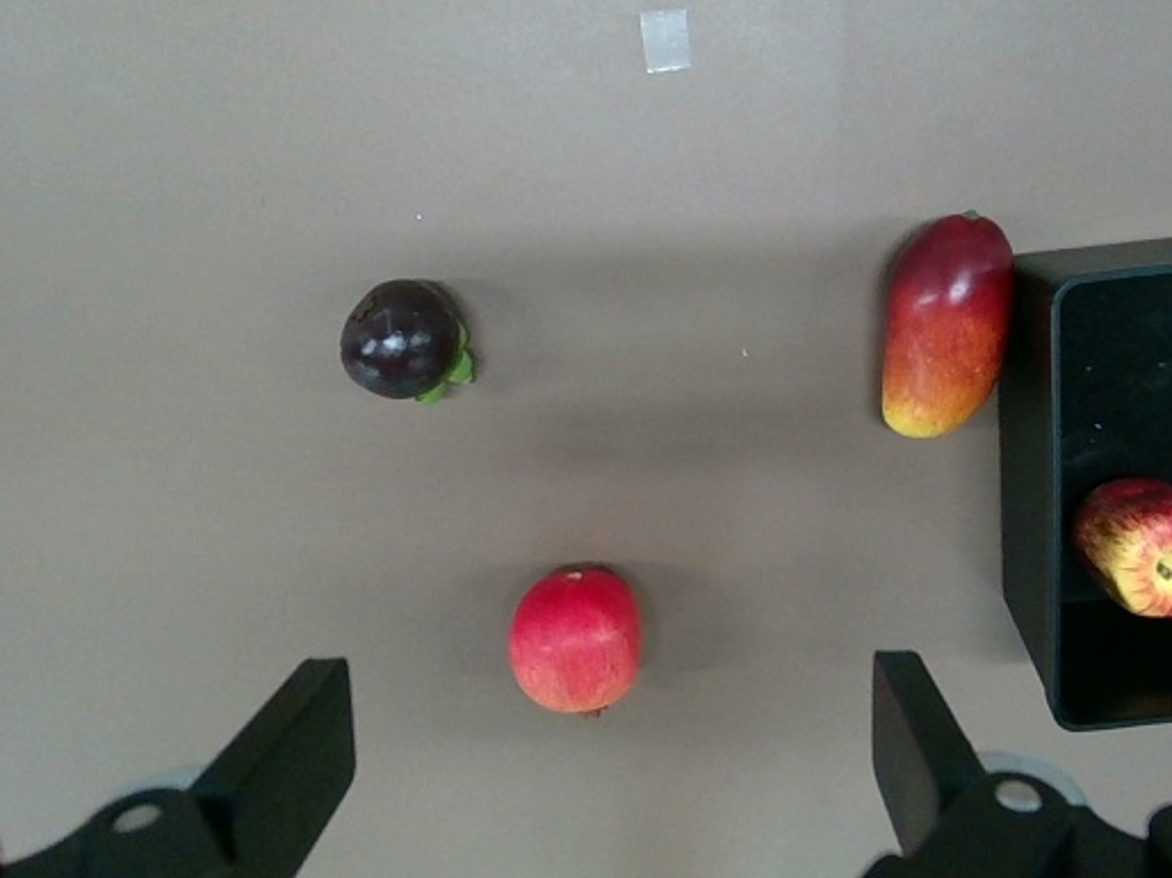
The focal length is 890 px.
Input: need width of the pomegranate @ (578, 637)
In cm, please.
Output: 7.5 cm
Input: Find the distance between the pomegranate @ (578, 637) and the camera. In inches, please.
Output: 18.8 in
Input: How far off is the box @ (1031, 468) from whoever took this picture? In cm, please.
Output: 45.1 cm
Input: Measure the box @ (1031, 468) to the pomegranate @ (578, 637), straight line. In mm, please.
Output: 255 mm
